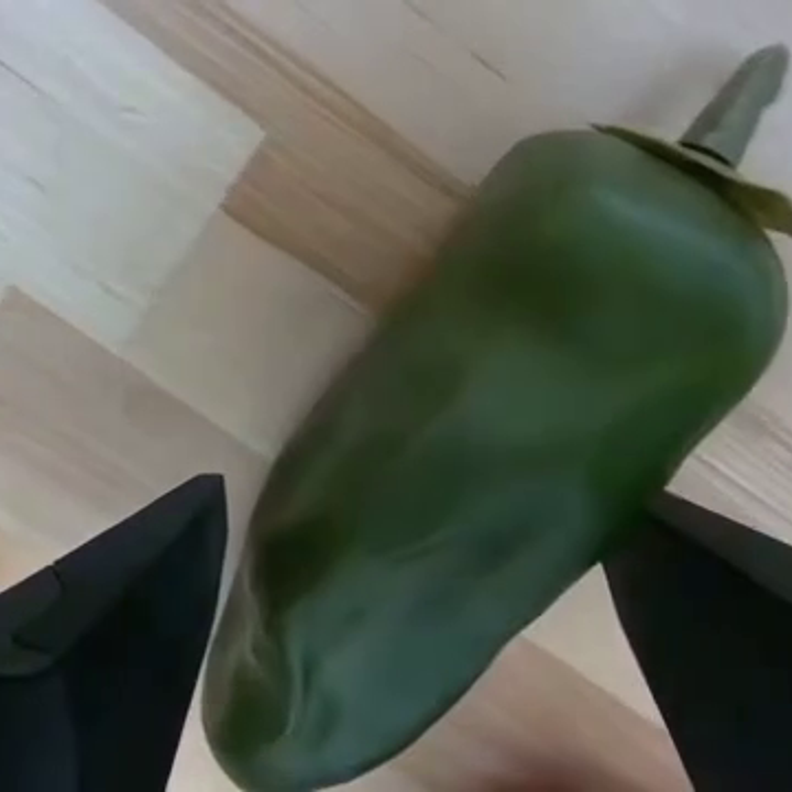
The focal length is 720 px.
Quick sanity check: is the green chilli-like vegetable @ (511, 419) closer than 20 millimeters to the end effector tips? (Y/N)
N.
